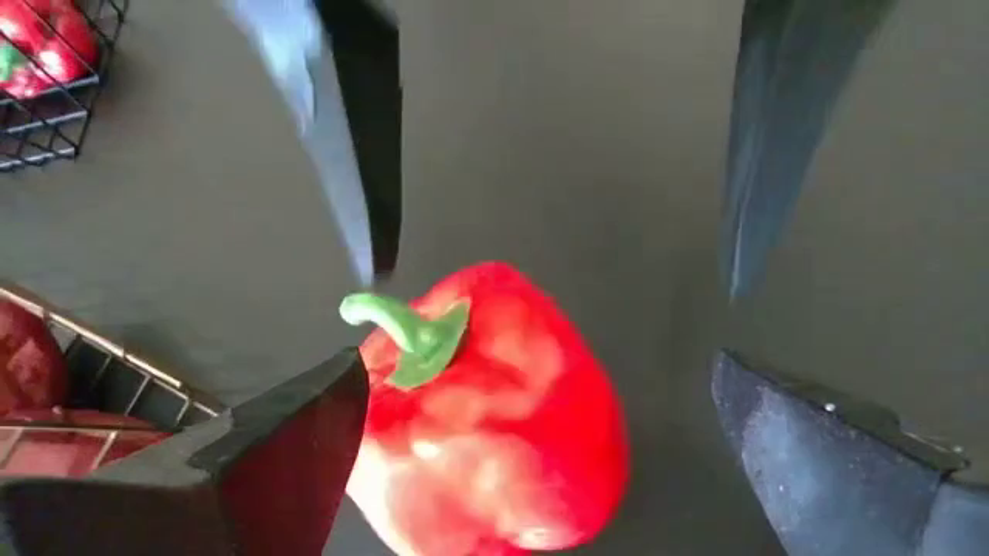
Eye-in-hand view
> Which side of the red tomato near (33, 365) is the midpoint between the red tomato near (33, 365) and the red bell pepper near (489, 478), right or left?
right
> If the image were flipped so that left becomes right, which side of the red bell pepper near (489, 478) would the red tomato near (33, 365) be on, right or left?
right
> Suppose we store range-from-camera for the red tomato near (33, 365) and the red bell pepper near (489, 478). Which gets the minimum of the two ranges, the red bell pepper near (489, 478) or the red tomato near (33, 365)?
the red bell pepper
